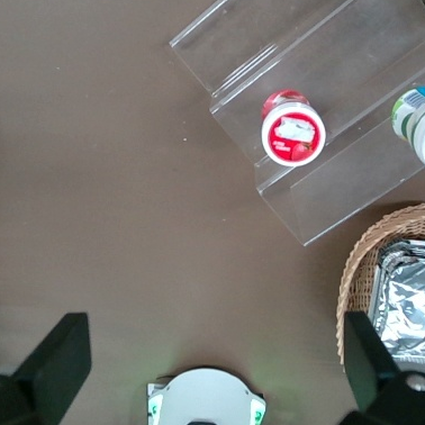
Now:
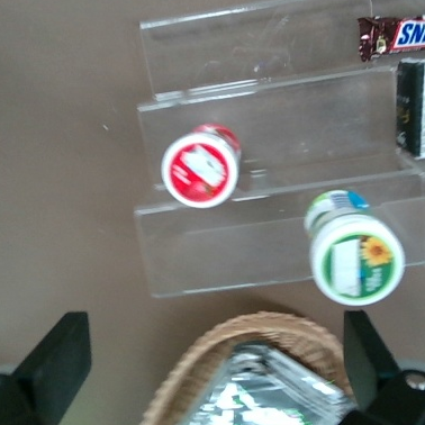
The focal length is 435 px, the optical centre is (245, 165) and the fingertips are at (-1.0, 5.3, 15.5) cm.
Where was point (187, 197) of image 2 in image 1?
[294, 160]
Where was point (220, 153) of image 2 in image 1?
[302, 114]
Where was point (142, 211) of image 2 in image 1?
[262, 189]
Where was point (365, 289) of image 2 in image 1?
out of view
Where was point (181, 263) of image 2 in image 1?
[312, 211]
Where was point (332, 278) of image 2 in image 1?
out of view
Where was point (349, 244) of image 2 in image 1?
out of view
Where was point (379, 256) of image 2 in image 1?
out of view
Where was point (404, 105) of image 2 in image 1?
out of view
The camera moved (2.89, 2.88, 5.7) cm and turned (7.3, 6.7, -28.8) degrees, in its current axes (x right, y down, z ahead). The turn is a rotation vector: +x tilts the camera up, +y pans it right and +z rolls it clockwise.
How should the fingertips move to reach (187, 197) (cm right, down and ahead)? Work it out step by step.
In image 1: (294, 160)
Lens distortion: small
Without the rotation = (294, 160) rotated by (-7.3, -6.7, 28.8) degrees = (228, 225)
Parallax in x = 228 - 187 = 41 px
Pixels from centre = 228 - 245 = -17 px
Depth = (focal length * move right - pixels from centre * move ahead) / parallax = (435 * 2.89 - (-17) * 5.7) / 41 = (1257.15 - (-96.9)) / 41 = 1354.05 / 41 = 33.0 cm
Right of the camera = (x - centre x) * depth / focal length = (187 - 245) * 33.0 / 435 = -4.4 cm
Down from the camera = (y - centre y) * depth / focal length = (197 - 165) * 33.0 / 435 = 2.4 cm
Offset = (right, down, depth) - fingertips = (-4.4, 2.4, 33.0) - (-1.0, 5.3, 15.5) = (-3.4, -2.9, 17.5) cm
Between the fingers? no
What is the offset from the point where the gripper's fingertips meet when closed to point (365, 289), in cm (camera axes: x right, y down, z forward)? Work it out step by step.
In image 1: out of view, so can't triangulate
Depth by eye ≈ 26.5 cm
Right of the camera = (x - centre x) * depth / focal length = (365 - 245) * 26.5 / 435 = 7.3 cm
Down from the camera = (y - centre y) * depth / focal length = (289 - 165) * 26.5 / 435 = 7.6 cm
Offset = (right, down, depth) - fingertips = (7.3, 7.6, 26.5) - (-1.0, 5.3, 15.5) = (8.3, 2.3, 11.0) cm
Between the fingers? no
